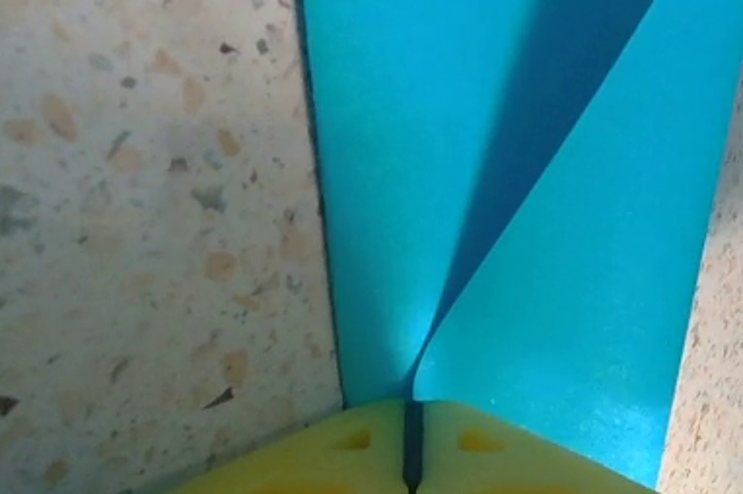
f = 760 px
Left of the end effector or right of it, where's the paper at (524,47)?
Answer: For the paper at (524,47), it's right.
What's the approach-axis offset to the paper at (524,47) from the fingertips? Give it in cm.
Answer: Something like 2.0 centimetres.
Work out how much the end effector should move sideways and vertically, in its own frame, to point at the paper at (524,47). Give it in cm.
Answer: Move 1.3 centimetres right and 4.4 centimetres up.
